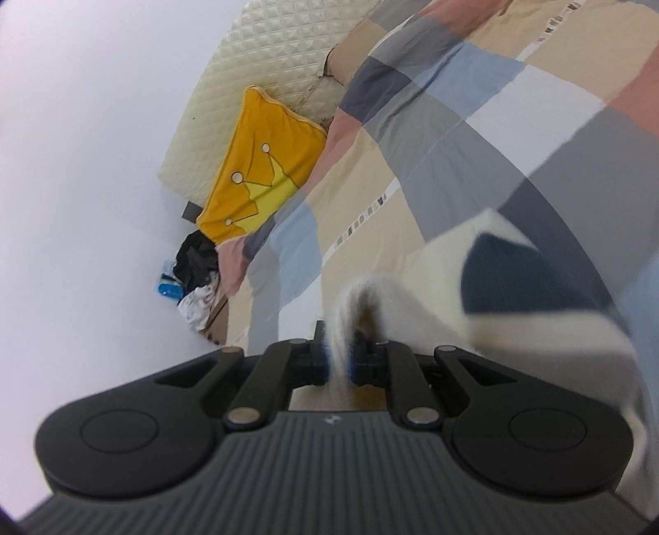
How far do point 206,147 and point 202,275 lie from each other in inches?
22.83

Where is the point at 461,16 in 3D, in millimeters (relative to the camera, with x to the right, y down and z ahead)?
(275, -520, 475)

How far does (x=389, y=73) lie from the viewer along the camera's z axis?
2.020 feet

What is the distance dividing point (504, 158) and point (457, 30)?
1.312ft

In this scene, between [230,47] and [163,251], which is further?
[163,251]

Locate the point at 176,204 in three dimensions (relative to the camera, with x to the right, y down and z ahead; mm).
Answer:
(-789, -250, 1367)

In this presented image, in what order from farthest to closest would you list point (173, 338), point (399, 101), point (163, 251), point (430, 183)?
point (163, 251) → point (173, 338) → point (399, 101) → point (430, 183)

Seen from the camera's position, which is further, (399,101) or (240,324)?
(240,324)

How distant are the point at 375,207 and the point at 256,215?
59.2 cm

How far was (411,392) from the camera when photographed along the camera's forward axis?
0.066 metres

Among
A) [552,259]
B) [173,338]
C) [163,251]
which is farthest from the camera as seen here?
[163,251]

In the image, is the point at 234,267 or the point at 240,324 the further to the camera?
the point at 234,267

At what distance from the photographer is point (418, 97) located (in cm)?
57.9

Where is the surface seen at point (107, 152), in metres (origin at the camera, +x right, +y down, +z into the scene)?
(-1.100, -0.492, 1.121)

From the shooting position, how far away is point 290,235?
2.631 ft

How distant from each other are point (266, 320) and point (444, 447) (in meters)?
0.736

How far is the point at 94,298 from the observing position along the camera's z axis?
44.18 inches

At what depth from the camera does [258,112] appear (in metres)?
0.889

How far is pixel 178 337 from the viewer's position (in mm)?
1316

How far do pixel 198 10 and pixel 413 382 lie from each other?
124.5 cm

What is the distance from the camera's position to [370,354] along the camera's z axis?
0.100 metres

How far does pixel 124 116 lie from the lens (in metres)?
1.012

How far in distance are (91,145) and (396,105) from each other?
142.4 centimetres
